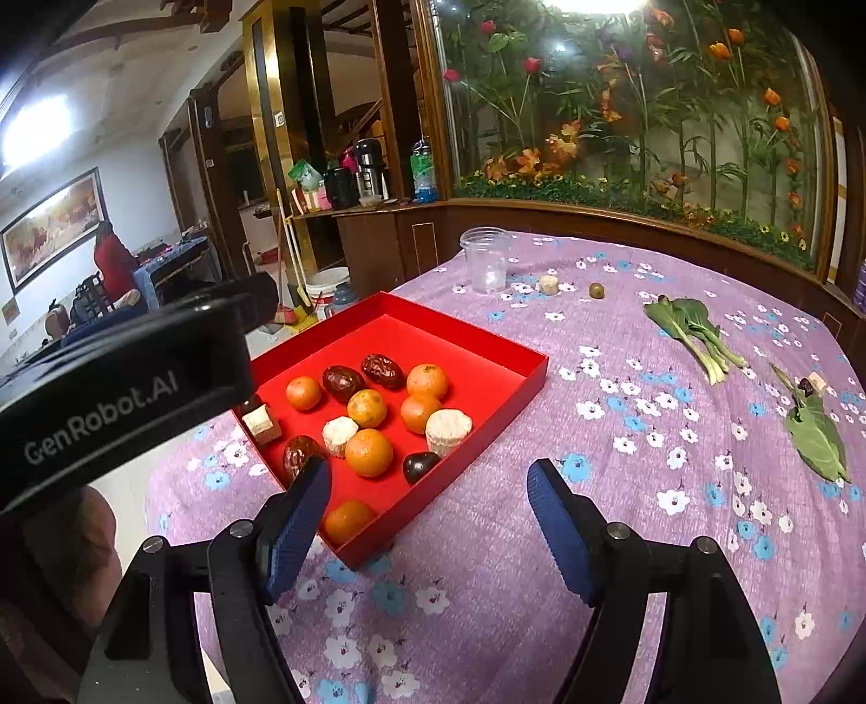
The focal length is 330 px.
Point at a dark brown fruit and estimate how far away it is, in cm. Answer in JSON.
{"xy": [341, 382], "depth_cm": 29.6}
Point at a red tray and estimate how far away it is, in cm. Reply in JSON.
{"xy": [494, 375], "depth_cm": 32.0}
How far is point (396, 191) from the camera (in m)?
1.544
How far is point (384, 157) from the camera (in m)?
1.604
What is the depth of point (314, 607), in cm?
15.9
